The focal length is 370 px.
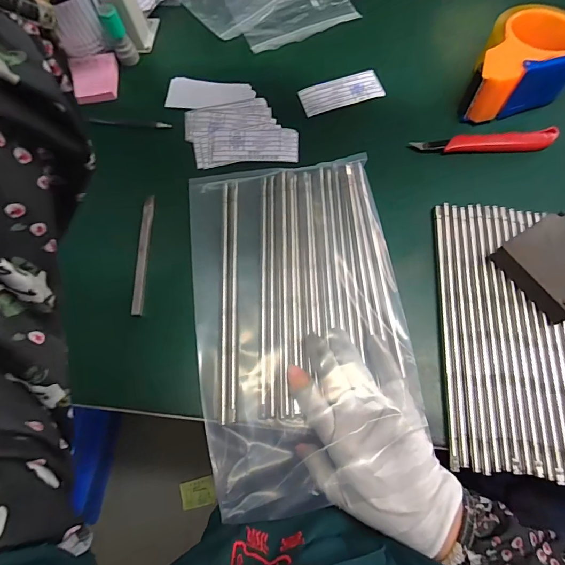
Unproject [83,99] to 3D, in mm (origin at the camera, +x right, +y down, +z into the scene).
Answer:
(-233, -215, 434)

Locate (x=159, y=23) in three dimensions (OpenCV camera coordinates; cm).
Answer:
(-16.5, -34.7, 49.8)

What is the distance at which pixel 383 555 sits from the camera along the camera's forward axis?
24.2 cm

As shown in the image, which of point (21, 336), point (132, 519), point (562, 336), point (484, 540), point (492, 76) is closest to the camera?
point (21, 336)

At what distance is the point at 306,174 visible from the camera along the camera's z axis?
1.297 ft

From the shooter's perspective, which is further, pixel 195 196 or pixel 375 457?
pixel 195 196

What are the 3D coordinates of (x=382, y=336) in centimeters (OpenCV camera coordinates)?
(8.9, 4.8, 33.0)

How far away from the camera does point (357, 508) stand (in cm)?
28.3

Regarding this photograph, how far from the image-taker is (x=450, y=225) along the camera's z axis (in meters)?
0.374

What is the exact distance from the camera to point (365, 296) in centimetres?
34.4

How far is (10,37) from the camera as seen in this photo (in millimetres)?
134

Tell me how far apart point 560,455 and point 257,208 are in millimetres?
345

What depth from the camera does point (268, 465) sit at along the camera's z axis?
12.77 inches

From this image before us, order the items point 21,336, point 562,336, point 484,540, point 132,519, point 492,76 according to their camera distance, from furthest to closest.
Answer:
point 132,519 → point 492,76 → point 562,336 → point 484,540 → point 21,336

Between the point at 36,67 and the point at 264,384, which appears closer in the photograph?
the point at 36,67

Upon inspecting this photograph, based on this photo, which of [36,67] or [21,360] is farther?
[21,360]

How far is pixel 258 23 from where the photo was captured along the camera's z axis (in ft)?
1.592

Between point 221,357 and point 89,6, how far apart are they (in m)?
0.427

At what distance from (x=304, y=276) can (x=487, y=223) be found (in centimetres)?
19.3

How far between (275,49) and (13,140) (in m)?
0.408

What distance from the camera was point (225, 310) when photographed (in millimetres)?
357

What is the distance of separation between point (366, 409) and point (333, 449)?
0.132ft

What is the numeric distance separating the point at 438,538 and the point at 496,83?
0.406 meters
